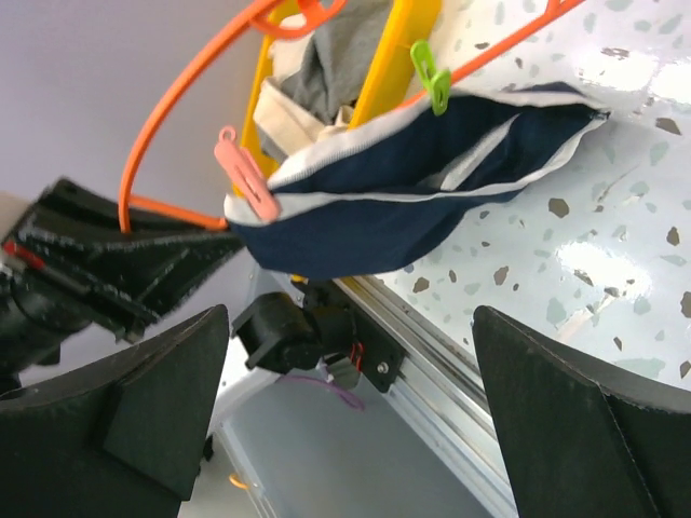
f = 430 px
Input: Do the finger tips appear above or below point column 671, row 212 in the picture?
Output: below
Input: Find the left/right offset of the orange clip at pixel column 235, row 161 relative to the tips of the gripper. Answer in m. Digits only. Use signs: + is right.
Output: -0.071
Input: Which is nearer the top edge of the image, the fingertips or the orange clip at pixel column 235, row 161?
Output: the orange clip at pixel column 235, row 161
